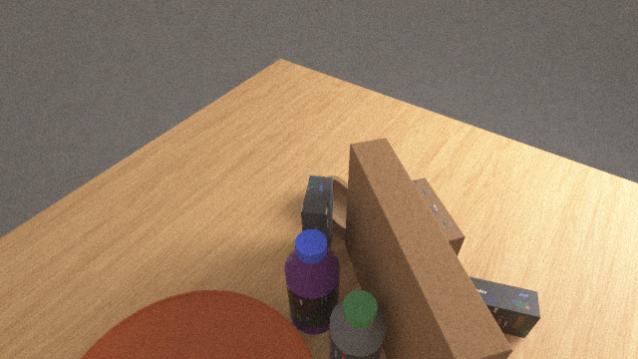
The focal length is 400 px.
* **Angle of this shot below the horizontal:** 45°
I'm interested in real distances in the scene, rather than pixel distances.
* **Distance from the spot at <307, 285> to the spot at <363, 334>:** 0.067 meters
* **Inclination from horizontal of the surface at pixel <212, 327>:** 0°
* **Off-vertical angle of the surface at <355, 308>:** 90°
